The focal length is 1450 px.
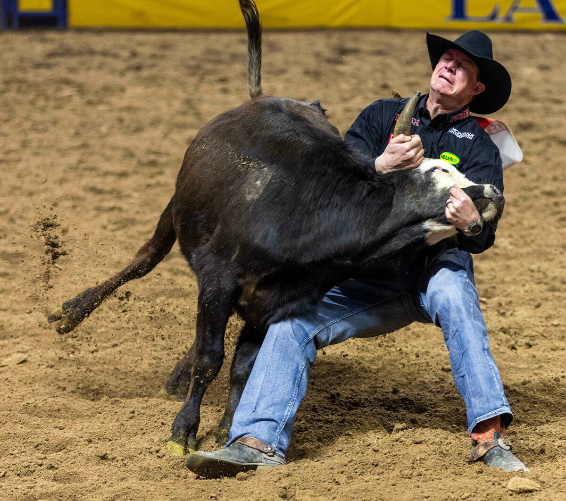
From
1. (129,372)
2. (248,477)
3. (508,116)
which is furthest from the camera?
(508,116)

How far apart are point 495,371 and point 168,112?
10132 mm

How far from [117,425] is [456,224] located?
2.06 meters

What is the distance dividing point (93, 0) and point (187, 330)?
1100cm

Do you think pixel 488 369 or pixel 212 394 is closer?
pixel 488 369

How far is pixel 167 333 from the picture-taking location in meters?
9.24

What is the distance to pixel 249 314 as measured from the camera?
262 inches

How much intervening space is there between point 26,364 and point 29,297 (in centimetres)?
141

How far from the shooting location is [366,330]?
6984 millimetres

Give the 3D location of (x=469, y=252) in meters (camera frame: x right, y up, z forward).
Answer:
(0.88, -0.01, 6.83)

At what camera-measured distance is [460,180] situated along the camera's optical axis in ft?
21.2

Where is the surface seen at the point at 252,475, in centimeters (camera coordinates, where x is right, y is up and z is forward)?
(-12, -90, 577)

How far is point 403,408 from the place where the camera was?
7.73 metres

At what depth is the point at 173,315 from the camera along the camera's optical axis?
954 centimetres

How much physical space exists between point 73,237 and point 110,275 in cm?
93

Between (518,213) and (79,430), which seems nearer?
(79,430)

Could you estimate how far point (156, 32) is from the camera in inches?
787

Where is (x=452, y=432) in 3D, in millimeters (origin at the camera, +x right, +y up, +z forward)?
(783, -842, 6680)

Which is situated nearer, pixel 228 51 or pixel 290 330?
pixel 290 330

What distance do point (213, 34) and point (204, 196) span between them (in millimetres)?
13372

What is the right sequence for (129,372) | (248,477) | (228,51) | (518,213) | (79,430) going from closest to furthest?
(248,477), (79,430), (129,372), (518,213), (228,51)

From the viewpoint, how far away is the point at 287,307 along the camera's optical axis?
6.53m

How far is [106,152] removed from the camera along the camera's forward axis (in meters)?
14.1
